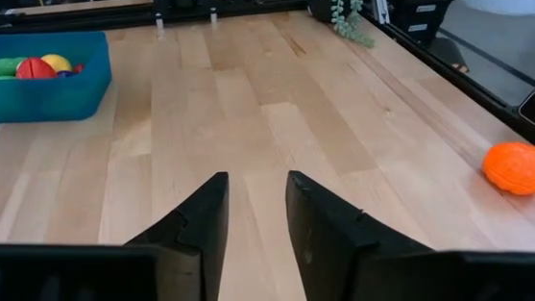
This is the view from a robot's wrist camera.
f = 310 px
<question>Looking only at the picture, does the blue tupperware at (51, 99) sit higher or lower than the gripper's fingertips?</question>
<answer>In the picture, the blue tupperware at (51, 99) appears higher than the gripper's fingertips.</answer>
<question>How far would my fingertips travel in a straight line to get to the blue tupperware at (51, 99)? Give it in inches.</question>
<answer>13.6 inches, roughly.</answer>
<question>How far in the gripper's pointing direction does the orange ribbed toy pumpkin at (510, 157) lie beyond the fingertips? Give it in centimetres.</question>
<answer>Approximately 16.4 centimetres.</answer>
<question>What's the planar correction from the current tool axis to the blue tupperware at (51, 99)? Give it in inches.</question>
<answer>It's 8.8 inches to the left and 1.4 inches down.</answer>
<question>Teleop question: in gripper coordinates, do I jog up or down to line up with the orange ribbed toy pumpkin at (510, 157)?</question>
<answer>You'd move down.</answer>
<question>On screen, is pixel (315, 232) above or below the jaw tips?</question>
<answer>In the photo, pixel (315, 232) is below the jaw tips.</answer>
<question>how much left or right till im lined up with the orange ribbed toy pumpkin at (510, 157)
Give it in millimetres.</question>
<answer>249 millimetres to the right, roughly.</answer>
